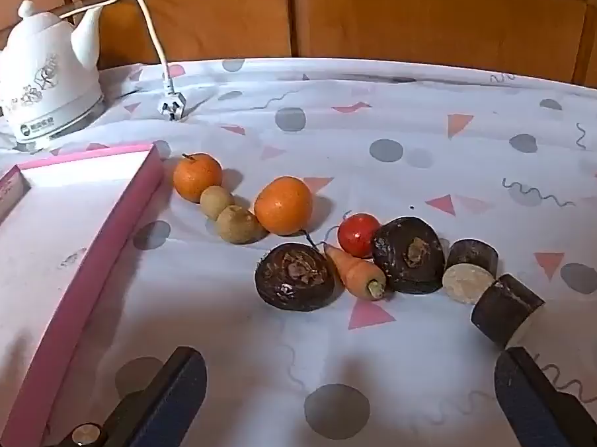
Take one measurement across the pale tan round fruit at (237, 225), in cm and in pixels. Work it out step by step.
Physical size ≈ 2.7 cm
Edge pixels: (227, 206), (246, 242)
Apparent size = √((246 - 227)² + (242 - 206)²) = 41 px
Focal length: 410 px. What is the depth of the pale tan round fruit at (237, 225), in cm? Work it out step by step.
Depth = focal length × physical size / apparent size = 410 × 2.7 / 41 = 27.0 cm
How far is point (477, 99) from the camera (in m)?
0.441
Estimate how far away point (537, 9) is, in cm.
41.7
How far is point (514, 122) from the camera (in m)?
0.368
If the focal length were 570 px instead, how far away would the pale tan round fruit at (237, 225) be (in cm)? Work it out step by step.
Depth = focal length × physical size / apparent size = 570 × 2.7 / 41 = 37.5 cm
